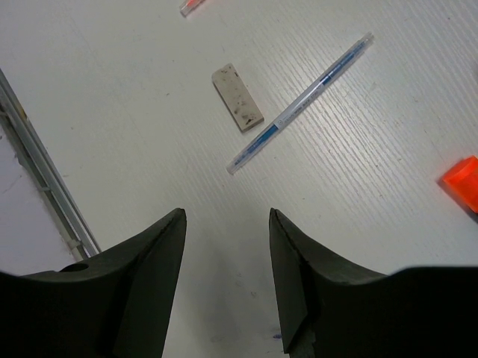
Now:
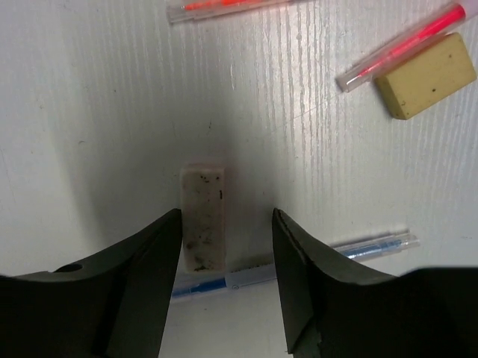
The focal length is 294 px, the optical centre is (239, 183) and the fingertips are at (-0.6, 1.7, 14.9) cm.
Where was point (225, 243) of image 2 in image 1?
[253, 99]
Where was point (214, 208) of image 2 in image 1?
[236, 82]
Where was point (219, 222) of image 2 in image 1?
[244, 89]
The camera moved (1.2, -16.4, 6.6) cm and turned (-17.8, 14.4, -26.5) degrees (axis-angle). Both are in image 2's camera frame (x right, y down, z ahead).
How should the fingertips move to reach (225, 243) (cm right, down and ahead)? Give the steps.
Same point in image 1: (253, 99)
Lens distortion: small
Corrected for the turn = (253, 99) rotated by (17.8, -14.4, 26.5) degrees = (242, -10)
Shift in y = -10 - 243 = -253 px
Pixels from centre = -10 - 183 = -193 px
Depth = (focal length · move down - pixels from centre · move ahead) / shift = (294 · (-16.4) - (-193) · 6.6) / (-253) = (-4821.6 - (-1273.8)) / (-253) = -3547.8 / (-253) = 14.0 cm
Right of the camera = (x - centre x) · depth / focal length = (225 - 239) · 14.0 / 294 = -0.7 cm
Down from the camera = (y - centre y) · depth / focal length = (243 - 183) · 14.0 / 294 = 2.9 cm
From the fingertips = (right, down, depth) - fingertips = (-0.7, 2.9, 14.0) - (-0.6, 1.7, 14.9) = (-0.1, 1.2, -0.9) cm
Between the fingers? yes
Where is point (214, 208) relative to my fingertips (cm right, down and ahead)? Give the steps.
Same point in image 1: (236, 82)
Lens distortion: small
Corrected for the turn = (236, 82) rotated by (17.8, -14.4, 26.5) degrees = (234, -43)
Shift in y = -43 - 208 = -251 px
Pixels from centre = -43 - 183 = -226 px
Depth = (focal length · move down - pixels from centre · move ahead) / shift = (294 · (-16.4) - (-226) · 6.6) / (-251) = (-4821.6 - (-1491.6)) / (-251) = -3330 / (-251) = 13.3 cm
Right of the camera = (x - centre x) · depth / focal length = (214 - 239) · 13.3 / 294 = -1.1 cm
Down from the camera = (y - centre y) · depth / focal length = (208 - 183) · 13.3 / 294 = 1.1 cm
From the fingertips = (right, down, depth) - fingertips = (-1.1, 1.1, 13.3) - (-0.6, 1.7, 14.9) = (-0.5, -0.6, -1.6) cm
Between the fingers? maybe
